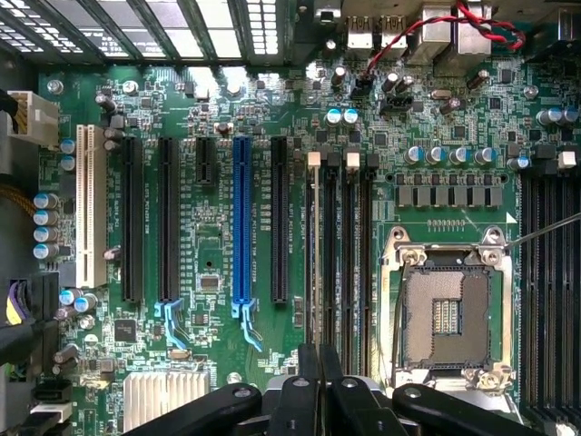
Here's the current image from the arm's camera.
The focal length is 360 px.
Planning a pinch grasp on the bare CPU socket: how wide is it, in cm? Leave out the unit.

4.8

